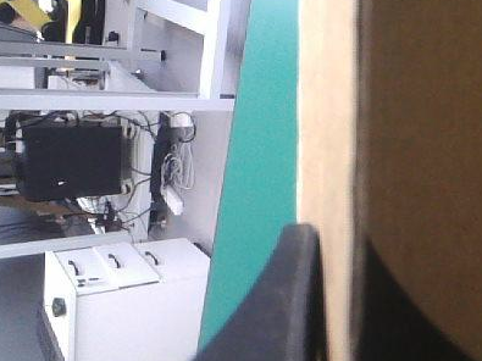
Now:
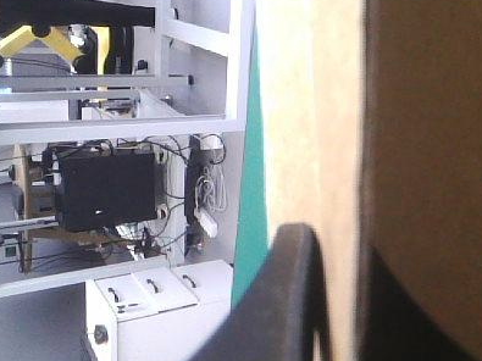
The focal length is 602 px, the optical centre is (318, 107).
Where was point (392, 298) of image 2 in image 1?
on the gripper
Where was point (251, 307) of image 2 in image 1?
on the gripper
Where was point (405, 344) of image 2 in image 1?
on the gripper
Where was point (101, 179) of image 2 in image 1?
[66, 151]
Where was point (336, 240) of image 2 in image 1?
moved
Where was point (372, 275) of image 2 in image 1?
on the gripper
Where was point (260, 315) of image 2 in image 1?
on the gripper
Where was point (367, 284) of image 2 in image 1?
on the gripper
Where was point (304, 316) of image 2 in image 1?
on the gripper
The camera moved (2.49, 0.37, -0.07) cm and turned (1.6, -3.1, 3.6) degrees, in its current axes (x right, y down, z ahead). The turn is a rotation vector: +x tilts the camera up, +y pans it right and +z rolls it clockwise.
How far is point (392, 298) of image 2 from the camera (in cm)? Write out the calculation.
Match in image 1: it moves with the camera, so can't triangulate
Estimated depth ≈ 8.7 cm
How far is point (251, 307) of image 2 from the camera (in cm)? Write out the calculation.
Match in image 1: it moves with the camera, so can't triangulate
Estimated depth ≈ 8.5 cm
